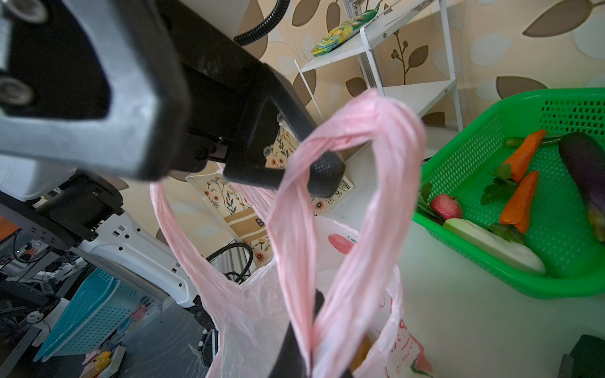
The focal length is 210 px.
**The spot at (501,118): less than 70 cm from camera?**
yes

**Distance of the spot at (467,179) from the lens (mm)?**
458 mm

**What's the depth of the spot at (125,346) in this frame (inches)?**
25.1 in

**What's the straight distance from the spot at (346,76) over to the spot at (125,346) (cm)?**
108.5 cm

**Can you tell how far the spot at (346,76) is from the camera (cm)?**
76.7 cm

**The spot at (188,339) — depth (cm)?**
54.0 cm

